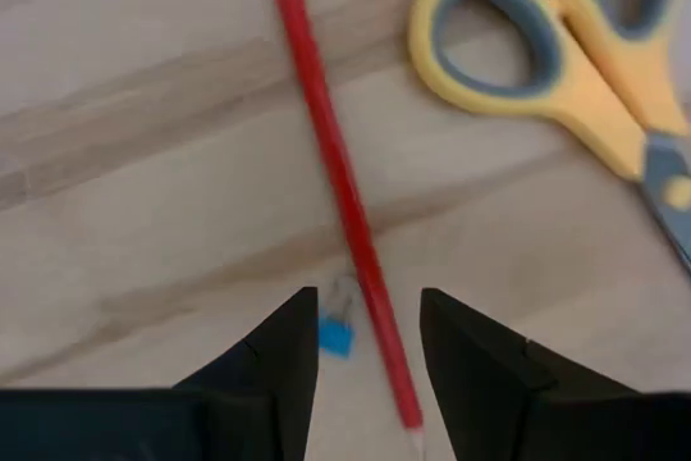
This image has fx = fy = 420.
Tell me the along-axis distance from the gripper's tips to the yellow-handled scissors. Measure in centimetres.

3.4 cm

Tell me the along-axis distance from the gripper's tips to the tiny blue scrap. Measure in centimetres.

1.7 cm

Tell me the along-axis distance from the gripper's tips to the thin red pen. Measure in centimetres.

1.4 cm

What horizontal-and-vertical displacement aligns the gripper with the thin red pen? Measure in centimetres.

right 1.8 cm and down 5.2 cm

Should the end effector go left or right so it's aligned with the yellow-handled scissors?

right

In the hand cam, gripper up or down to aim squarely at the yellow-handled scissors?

up

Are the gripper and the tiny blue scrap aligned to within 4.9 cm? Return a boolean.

true

